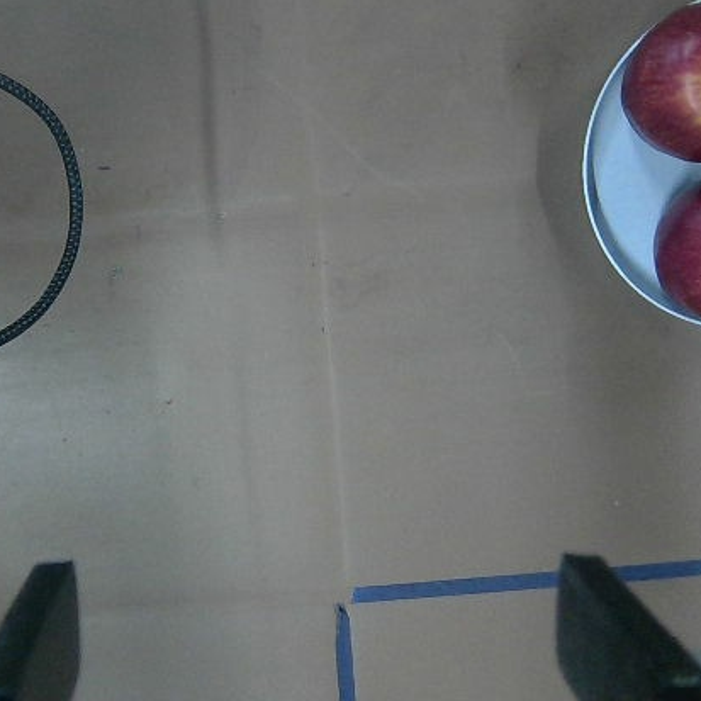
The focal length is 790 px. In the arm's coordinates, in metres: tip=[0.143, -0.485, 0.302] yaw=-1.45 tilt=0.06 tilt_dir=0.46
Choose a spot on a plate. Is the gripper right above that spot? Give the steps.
Plate: pixel (630, 179)
Going straight down, the gripper lands at: (290, 371)
Gap right in the image ≈ 0.191 m
Gap up in the image ≈ 0.107 m
Image right, in the arm's axes = (cos(yaw), sin(yaw)) = (cos(-1.45), sin(-1.45)) = (0.121, -0.993)
Image up, in the arm's axes = (-sin(yaw), cos(yaw)) = (0.993, 0.121)
Move = gap right * image right + gap up * image up = 0.191 * (0.121, -0.993) + 0.107 * (0.993, 0.121) = (0.129, -0.177) m
New position = tip + move = (0.143, -0.485) + (0.129, -0.177) = (0.272, -0.662) m
Length of the move = sqrt(0.129^2 + (-0.177)^2) = 0.219 m
Lined up (within 0.02 m)? 0.219 >= 0.02, so no
